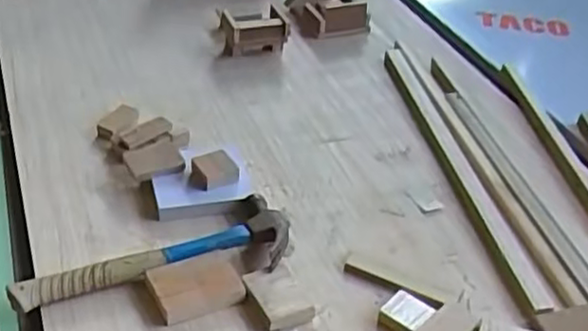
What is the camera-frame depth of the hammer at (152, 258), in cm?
69.5
